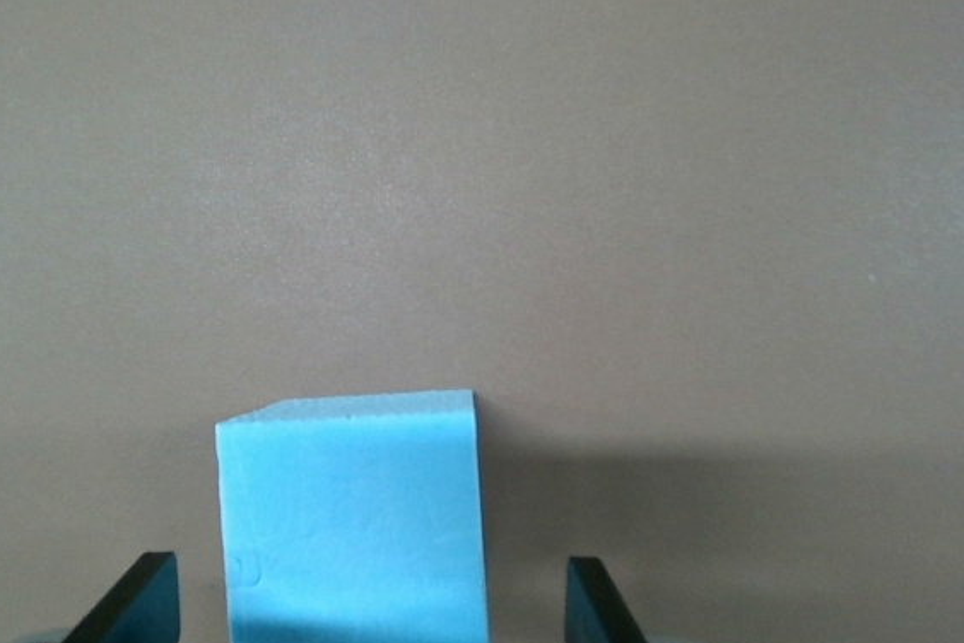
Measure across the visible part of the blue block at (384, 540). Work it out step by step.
Real span ≈ 5.8 cm
Endpoints: (224, 551), (480, 535)
Apparent span = √((480 − 224)² + (551 − 535)²) = 256 px
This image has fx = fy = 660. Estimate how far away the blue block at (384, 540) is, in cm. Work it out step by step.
Distance from the camera = focal length × real span ÷ apparent span = 660 × 5.8 ÷ 256 = 15.0 cm
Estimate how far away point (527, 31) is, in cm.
20.8
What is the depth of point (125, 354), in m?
0.217
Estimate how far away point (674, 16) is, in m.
0.204
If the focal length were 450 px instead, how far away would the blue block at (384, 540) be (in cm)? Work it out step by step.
Distance from the camera = focal length × real span ÷ apparent span = 450 × 5.8 ÷ 256 = 10.2 cm
